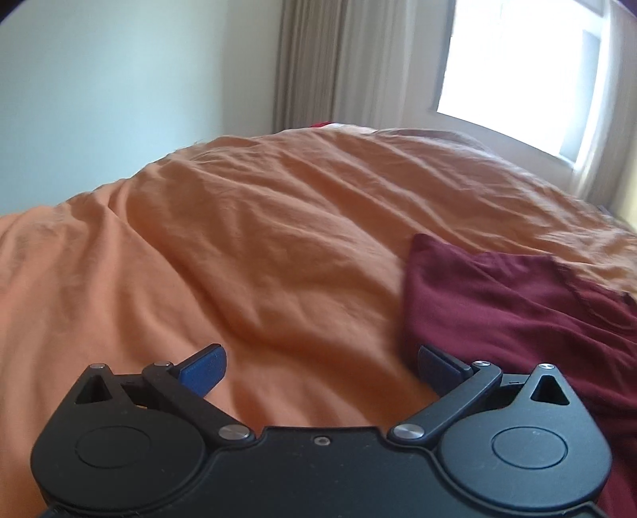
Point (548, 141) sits 200.1 centimeters from the camera.
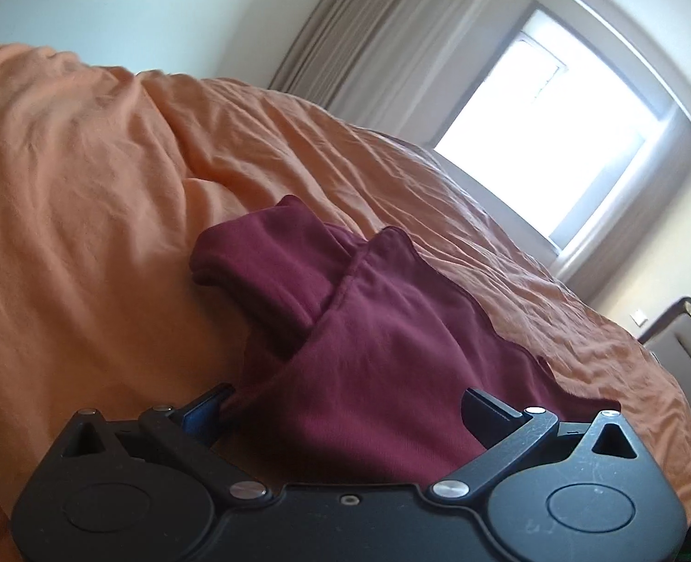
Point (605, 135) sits 235.8 centimeters from the camera.
